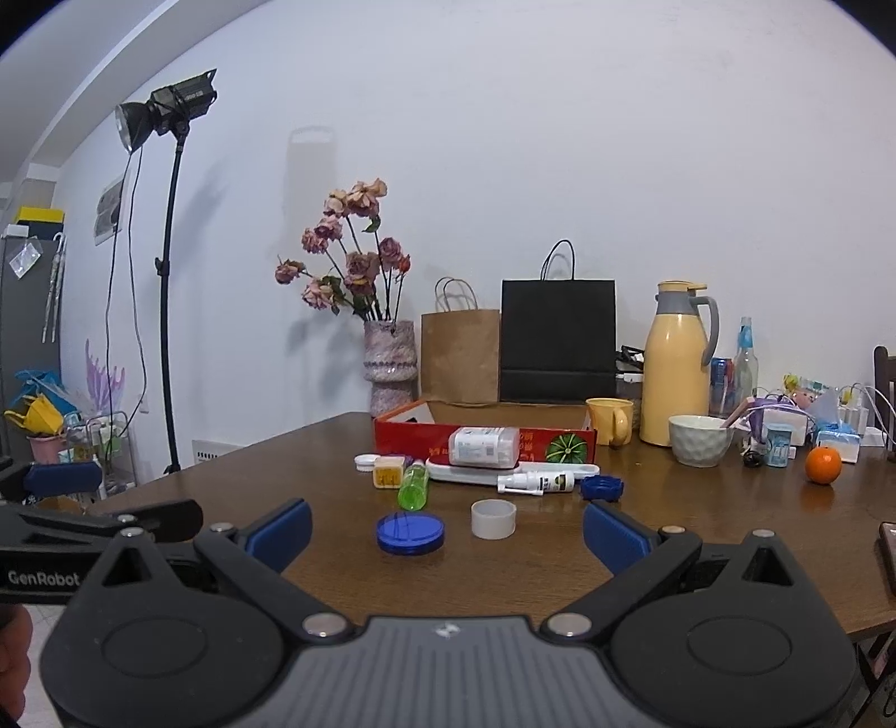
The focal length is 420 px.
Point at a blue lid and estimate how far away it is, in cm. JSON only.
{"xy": [402, 534], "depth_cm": 37.7}
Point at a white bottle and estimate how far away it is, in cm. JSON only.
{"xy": [536, 481], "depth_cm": 50.0}
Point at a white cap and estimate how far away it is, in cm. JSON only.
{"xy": [493, 517], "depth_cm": 38.6}
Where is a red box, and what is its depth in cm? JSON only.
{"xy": [418, 428], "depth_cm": 60.0}
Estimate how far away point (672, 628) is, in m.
0.050
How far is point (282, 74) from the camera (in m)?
1.071
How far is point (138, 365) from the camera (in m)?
1.464
